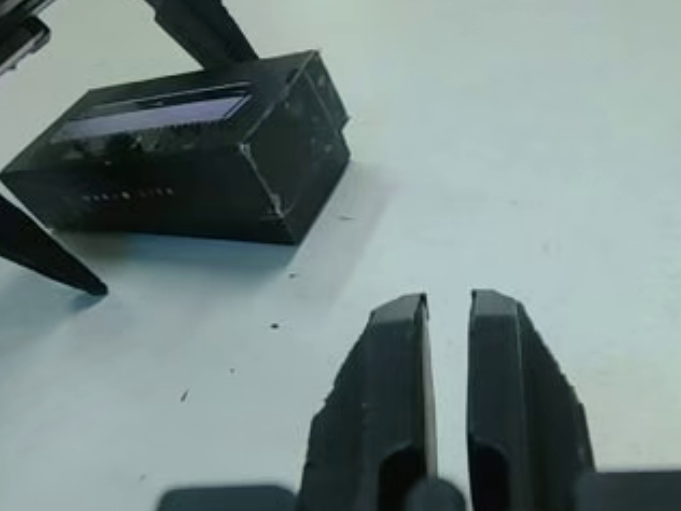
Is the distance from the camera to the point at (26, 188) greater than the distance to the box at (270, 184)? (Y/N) Y.
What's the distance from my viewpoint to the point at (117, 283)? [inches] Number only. 9.2
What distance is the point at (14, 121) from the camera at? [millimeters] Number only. 362
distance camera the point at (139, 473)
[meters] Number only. 0.170
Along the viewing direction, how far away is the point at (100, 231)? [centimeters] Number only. 25.7
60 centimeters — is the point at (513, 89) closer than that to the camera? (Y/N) Y.
